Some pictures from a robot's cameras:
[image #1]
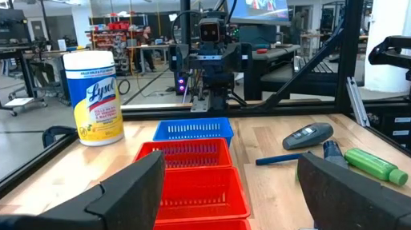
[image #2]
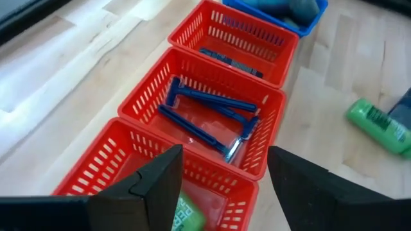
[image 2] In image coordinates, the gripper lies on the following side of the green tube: left.
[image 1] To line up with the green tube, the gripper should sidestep right.
